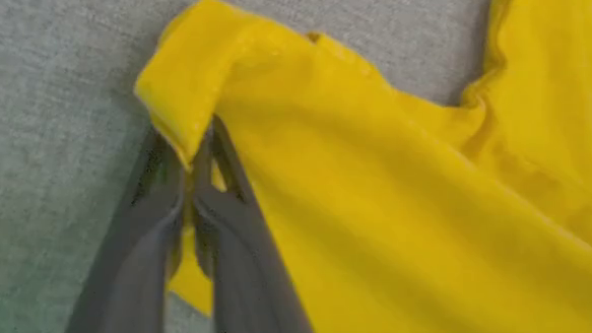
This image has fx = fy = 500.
From the camera, how far is point x=175, y=128?
Options: 8.8 cm | 4.6 cm
Answer: 8.8 cm
Which is further off, point x=507, y=150 or point x=103, y=146?
Options: point x=103, y=146 | point x=507, y=150
Answer: point x=507, y=150
Estimate how far from the lens point x=257, y=135 is.
Options: 3.6 cm | 11.0 cm | 2.0 cm | 6.3 cm
Answer: 11.0 cm
Find the depth of point x=456, y=66.
Options: 15.3 cm | 1.8 cm | 7.4 cm | 3.6 cm
Answer: 15.3 cm
From the viewpoint of this shot, is point x=150, y=132 under 20 cm away?
Options: Yes | No
Answer: Yes
For this image, determine the depth of point x=59, y=205.
Options: 8.7 cm | 34.0 cm | 17.2 cm
Answer: 8.7 cm
